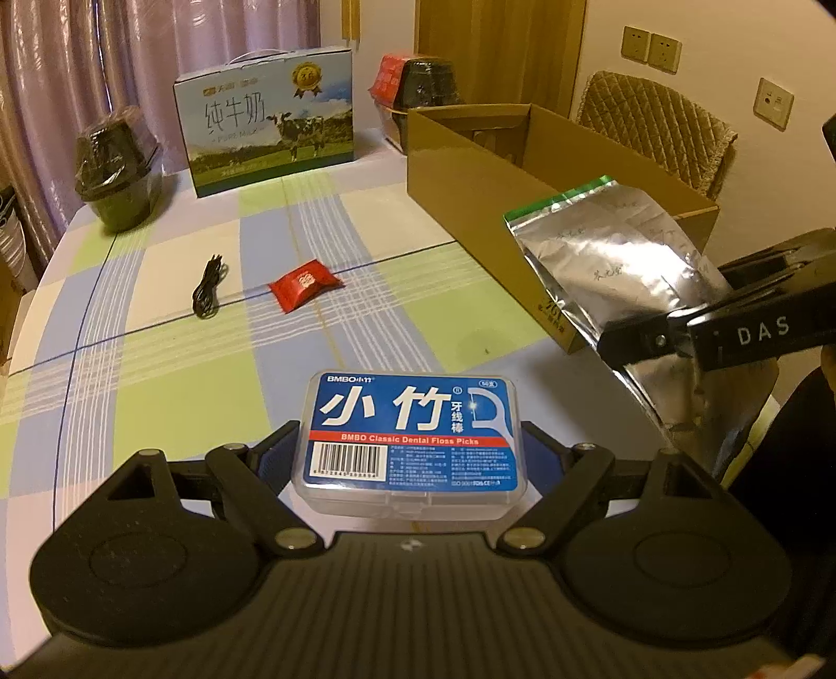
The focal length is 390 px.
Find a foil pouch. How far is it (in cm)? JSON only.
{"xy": [617, 272], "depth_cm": 17.1}
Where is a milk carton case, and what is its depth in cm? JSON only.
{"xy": [266, 120], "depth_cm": 48.4}
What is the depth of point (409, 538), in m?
0.06
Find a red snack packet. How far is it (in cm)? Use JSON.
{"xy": [306, 284], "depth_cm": 36.3}
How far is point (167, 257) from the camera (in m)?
0.41
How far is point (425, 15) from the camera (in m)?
0.58
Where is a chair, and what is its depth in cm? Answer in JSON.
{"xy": [658, 120], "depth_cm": 63.9}
